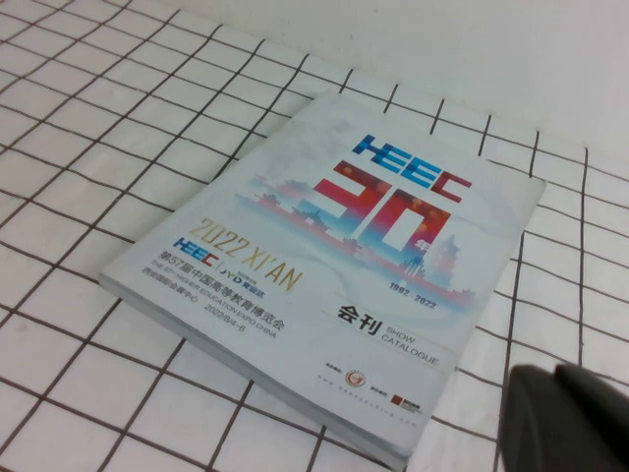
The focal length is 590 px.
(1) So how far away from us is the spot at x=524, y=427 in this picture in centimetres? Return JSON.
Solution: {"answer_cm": 10.4}
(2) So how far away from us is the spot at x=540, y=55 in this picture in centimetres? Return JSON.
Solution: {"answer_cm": 52.3}
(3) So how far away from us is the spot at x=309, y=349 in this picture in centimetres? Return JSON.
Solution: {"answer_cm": 34.4}
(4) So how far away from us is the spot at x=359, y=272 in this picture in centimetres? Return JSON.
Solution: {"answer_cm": 39.4}
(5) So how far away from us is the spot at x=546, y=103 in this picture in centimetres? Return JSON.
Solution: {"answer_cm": 55.2}
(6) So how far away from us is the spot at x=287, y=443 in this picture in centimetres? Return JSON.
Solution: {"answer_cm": 31.9}
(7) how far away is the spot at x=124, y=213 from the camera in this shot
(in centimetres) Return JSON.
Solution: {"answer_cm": 41.5}
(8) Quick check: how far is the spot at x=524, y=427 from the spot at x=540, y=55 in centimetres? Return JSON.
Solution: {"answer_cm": 49.1}
